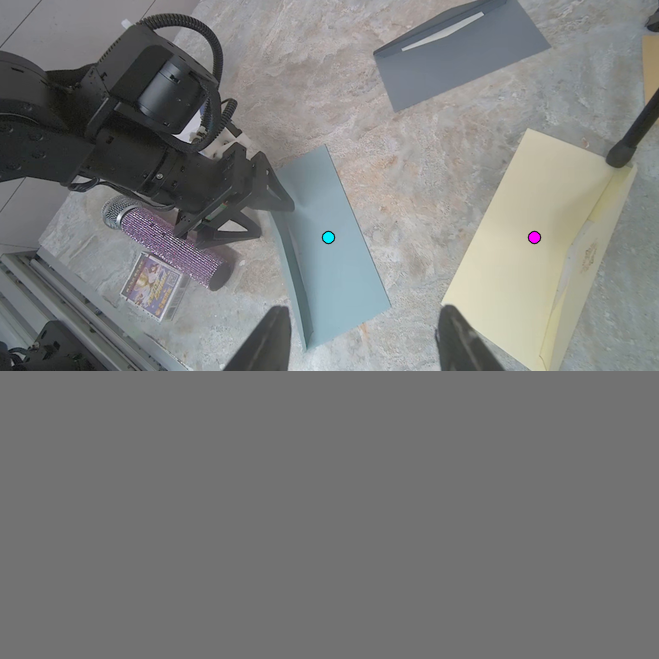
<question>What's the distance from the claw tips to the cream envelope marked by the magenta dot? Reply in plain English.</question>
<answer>Around 28.3 cm, I'd say.</answer>
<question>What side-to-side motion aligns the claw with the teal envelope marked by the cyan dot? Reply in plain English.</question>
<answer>About 4.5 cm to the left.</answer>
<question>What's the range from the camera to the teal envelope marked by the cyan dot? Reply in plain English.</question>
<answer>It's 36.9 cm away.</answer>
